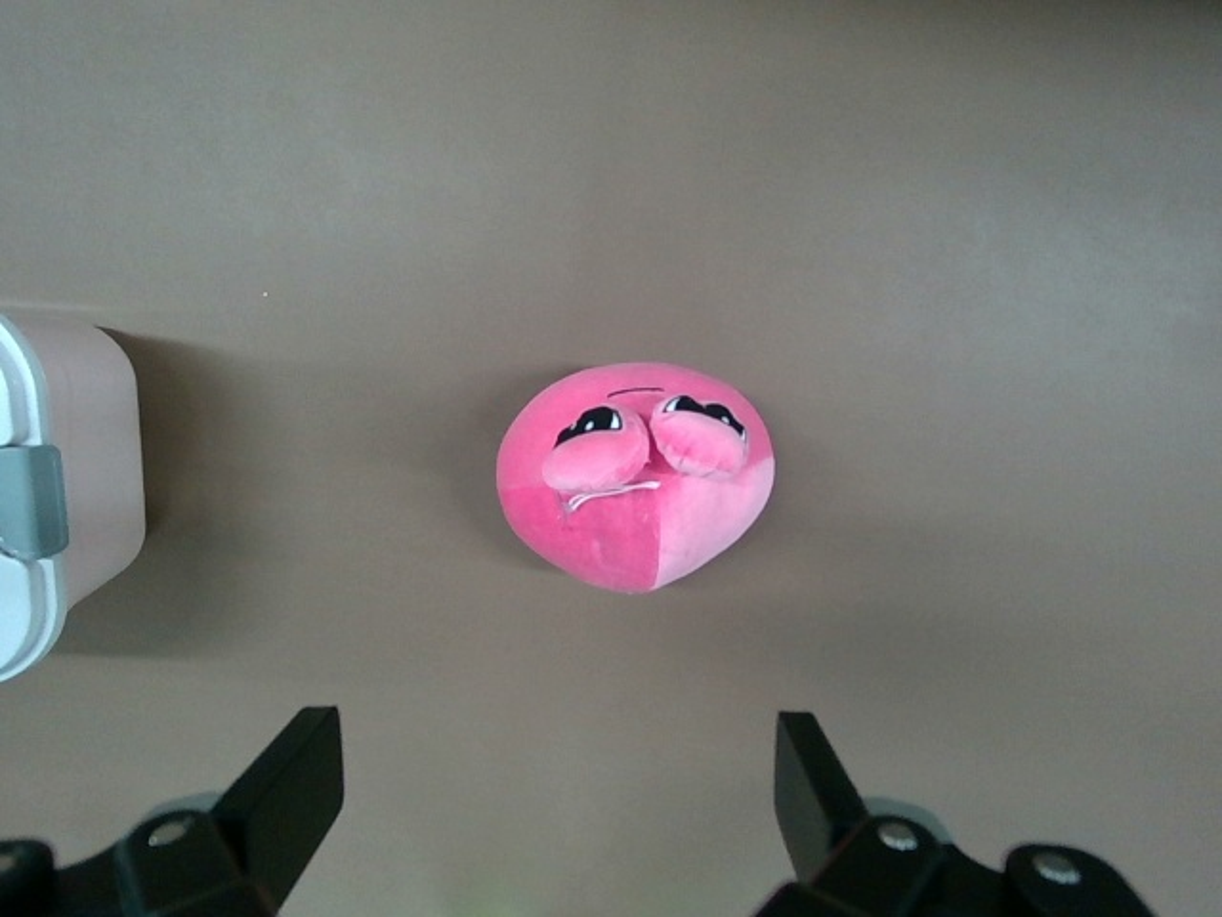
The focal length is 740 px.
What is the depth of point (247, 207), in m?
0.532
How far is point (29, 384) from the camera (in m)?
0.411
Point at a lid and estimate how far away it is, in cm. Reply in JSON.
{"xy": [31, 472], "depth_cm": 40.9}
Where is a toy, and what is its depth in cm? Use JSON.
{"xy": [634, 469], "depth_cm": 38.8}
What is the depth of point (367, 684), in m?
0.605
